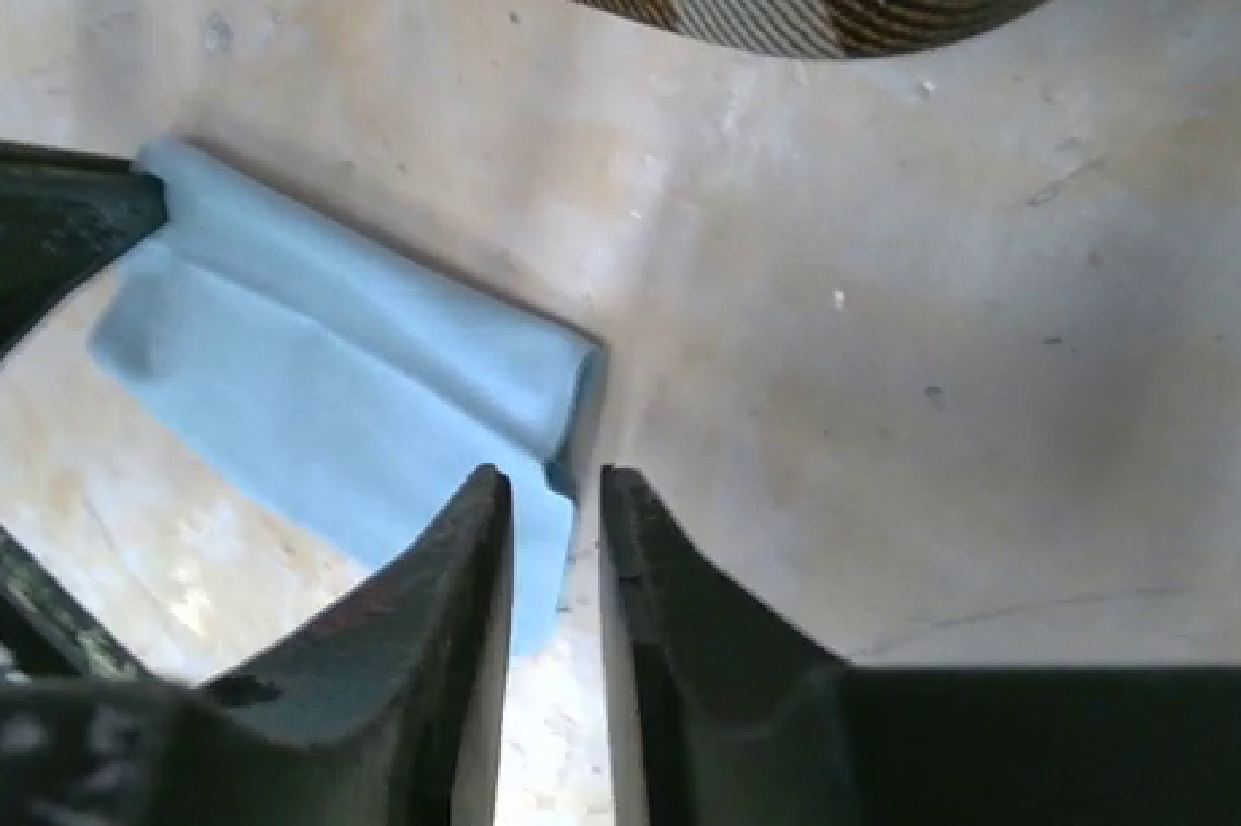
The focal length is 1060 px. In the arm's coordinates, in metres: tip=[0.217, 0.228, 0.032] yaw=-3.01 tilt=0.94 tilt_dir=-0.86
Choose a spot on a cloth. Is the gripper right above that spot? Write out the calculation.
Cloth: pixel (337, 375)
Going straight down, the gripper lands at: (654, 453)
Gap right in the picture ≈ -0.075 m
Gap up in the picture ≈ 0.005 m
Picture right, in the arm's axes = (cos(yaw), sin(yaw)) = (cos(-3.01), sin(-3.01)) = (-0.991, -0.131)
Picture up, in the arm's axes = (-sin(yaw), cos(yaw)) = (0.131, -0.991)
Move = gap right × picture right + gap up × picture up = -0.075 × (-0.991, -0.131) + 0.005 × (0.131, -0.991) = (0.075, 0.005) m
New position = tip + move = (0.217, 0.228) + (0.075, 0.005) = (0.292, 0.233) m
Distance to move = √(0.075² + 0.005²) = 0.075 m
Lined up (within 0.02 m)? 0.075 ≥ 0.02, so no
